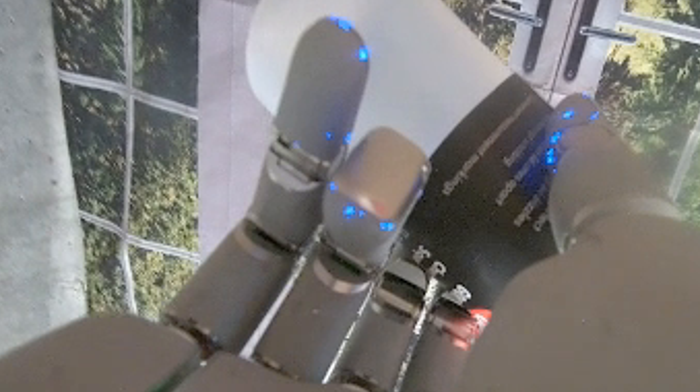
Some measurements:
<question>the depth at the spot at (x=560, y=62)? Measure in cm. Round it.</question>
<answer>50 centimetres</answer>
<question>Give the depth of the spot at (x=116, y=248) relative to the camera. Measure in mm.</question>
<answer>781 millimetres</answer>
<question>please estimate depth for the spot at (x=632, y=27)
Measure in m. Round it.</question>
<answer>0.47 metres</answer>
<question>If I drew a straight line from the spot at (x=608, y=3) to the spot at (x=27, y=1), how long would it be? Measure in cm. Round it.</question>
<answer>71 centimetres</answer>
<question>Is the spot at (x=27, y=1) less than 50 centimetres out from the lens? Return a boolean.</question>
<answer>false</answer>
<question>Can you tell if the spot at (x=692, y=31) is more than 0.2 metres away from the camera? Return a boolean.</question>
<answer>true</answer>
